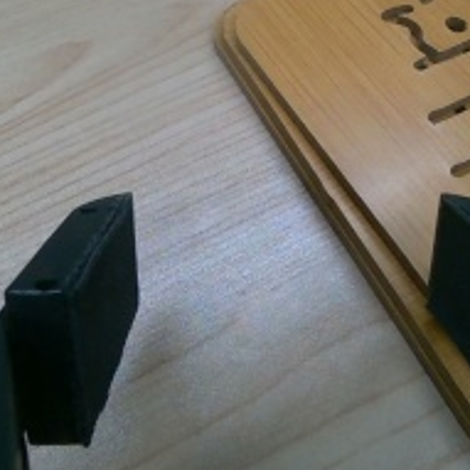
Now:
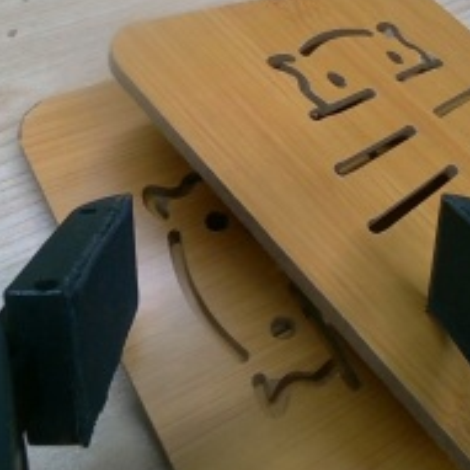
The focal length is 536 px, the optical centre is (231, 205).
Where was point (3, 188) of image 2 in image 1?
[203, 84]
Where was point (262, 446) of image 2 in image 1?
out of view
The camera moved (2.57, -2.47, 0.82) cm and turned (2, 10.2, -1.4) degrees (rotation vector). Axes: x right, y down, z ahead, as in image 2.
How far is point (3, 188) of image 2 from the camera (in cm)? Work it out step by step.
Same point in image 1: (203, 84)
Lens distortion: small
With the camera's turn undone = (203, 84) rotated by (-2, -10.2, 1.4) degrees = (109, 99)
Disparity in x = 109 − 3 = 106 px
Pixels from centre = 109 − 231 = -122 px
Depth = (focal length × move right − pixels from centre × move ahead) / disparity = (536 × 2.57 − (-122) × 0.82) / 106 = (1377.52 − (-100.04)) / 106 = 1477.56 / 106 = 13.9 cm
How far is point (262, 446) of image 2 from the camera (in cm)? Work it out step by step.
Same point in image 1: out of view, so can't triangulate
Depth by eye ≈ 11.1 cm
